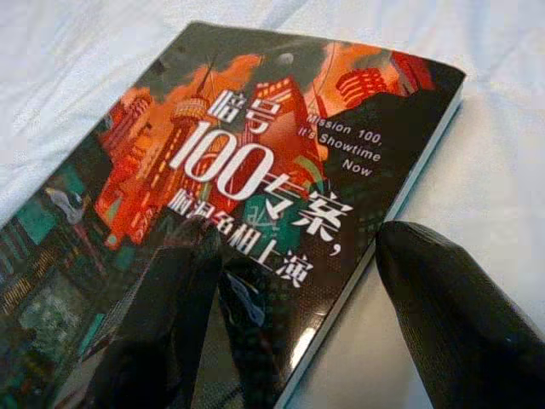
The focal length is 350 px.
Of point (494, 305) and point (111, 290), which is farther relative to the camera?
point (111, 290)

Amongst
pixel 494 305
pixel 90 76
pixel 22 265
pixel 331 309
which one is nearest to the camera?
pixel 494 305

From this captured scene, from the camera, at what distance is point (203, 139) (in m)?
0.144

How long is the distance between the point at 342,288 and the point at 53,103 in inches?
8.96

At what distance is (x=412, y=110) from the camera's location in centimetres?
11.9

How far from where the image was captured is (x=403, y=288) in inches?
3.30

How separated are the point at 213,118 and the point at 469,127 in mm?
99

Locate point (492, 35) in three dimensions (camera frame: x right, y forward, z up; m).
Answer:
(0.092, 0.145, 0.069)

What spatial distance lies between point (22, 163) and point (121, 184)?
104 millimetres

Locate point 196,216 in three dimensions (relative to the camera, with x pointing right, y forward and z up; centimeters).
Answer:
(-2.1, 9.7, -0.4)

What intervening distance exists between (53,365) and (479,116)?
0.568 ft

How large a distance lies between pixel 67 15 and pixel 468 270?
33.7 cm

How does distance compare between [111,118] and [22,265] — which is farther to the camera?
[111,118]

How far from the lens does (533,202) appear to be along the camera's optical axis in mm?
109

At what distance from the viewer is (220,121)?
0.477 feet

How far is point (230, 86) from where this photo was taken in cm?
15.4

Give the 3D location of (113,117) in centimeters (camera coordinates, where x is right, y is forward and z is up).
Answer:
(-7.8, 17.2, 4.2)

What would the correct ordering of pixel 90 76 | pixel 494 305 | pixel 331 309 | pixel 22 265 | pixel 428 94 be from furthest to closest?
pixel 90 76, pixel 22 265, pixel 428 94, pixel 331 309, pixel 494 305

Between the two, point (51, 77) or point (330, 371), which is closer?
point (330, 371)

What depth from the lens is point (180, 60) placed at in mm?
177

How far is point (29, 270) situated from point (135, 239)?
0.049 meters

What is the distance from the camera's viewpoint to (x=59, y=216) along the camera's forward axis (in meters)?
0.150

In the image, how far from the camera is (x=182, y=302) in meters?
0.065
